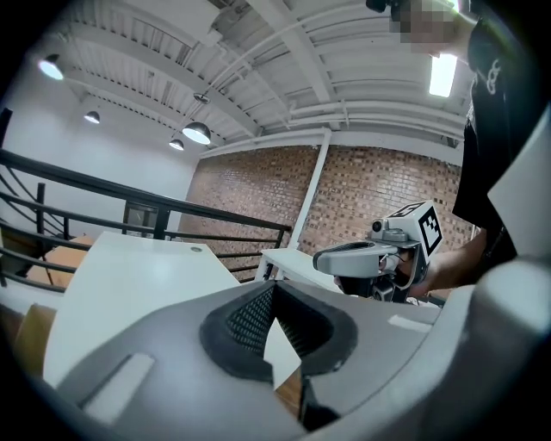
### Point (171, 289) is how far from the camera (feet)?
1.1

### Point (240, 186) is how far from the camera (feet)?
9.7

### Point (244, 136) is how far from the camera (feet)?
11.0

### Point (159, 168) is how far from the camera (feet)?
12.0

